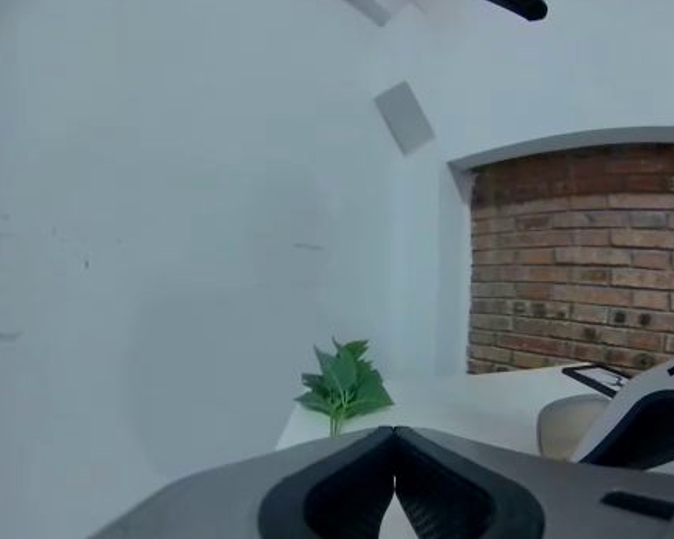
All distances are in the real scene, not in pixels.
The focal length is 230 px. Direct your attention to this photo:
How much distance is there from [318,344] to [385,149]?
2.272 feet

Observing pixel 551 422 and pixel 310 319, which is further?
pixel 310 319

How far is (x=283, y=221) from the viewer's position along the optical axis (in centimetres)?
59.1

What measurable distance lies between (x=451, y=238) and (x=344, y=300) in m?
0.43

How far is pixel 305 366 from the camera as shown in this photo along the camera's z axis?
585mm

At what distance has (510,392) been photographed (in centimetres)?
33.8

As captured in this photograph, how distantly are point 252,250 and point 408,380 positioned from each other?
1.494 feet

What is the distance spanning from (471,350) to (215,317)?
2.754 ft

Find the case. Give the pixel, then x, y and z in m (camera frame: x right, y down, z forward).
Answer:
(573, 422), at (0.296, 0.189, 0.164)

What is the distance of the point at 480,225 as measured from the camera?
783 mm

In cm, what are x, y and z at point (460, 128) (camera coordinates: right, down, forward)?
(40.5, -51.8, 72.0)

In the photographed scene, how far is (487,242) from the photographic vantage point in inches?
29.80

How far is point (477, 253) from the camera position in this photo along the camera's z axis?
0.78 meters

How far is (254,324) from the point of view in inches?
20.76

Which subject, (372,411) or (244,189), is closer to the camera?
(372,411)

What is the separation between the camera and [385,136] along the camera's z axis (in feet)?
2.66

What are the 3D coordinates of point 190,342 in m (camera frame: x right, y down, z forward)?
(-0.305, 0.137, 0.447)
